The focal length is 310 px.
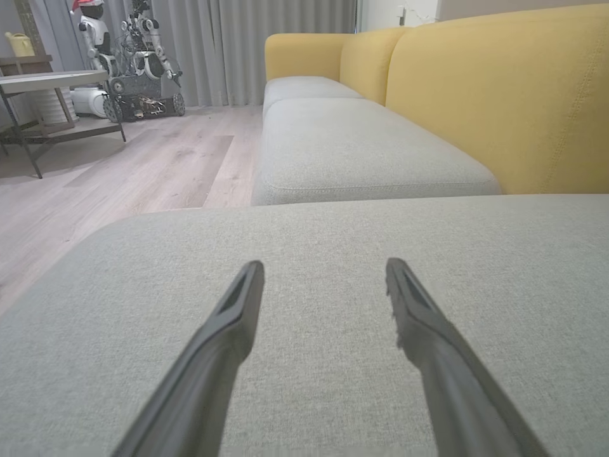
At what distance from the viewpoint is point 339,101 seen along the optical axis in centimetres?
138.6

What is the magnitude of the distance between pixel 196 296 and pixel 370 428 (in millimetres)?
191

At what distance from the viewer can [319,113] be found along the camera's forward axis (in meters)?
1.142

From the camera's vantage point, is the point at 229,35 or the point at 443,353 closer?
the point at 443,353

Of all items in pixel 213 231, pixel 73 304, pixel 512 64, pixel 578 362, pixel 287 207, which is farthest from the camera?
pixel 512 64

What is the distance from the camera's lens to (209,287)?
0.308 metres

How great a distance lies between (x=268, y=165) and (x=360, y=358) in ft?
1.912

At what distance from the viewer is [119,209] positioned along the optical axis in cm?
132.2

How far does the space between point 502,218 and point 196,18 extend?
369.5cm

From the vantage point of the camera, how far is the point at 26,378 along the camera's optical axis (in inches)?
9.24

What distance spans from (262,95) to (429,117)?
9.373 ft

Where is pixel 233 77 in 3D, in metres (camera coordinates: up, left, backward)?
(1.632, 0.767, -3.451)

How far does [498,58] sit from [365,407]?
2.850 ft

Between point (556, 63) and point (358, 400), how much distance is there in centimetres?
73.4

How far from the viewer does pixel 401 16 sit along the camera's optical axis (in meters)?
2.055

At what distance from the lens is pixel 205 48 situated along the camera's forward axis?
10.811ft

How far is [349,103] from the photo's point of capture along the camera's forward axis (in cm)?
133.1

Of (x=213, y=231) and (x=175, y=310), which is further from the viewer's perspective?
(x=213, y=231)

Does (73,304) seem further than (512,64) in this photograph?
No

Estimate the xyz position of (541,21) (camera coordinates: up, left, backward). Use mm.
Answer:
(450, -511, -634)

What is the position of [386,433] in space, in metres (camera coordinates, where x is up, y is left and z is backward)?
(-0.129, -0.052, -0.186)

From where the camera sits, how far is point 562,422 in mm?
182

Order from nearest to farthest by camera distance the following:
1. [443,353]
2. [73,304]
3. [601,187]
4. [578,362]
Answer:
1. [443,353]
2. [578,362]
3. [73,304]
4. [601,187]
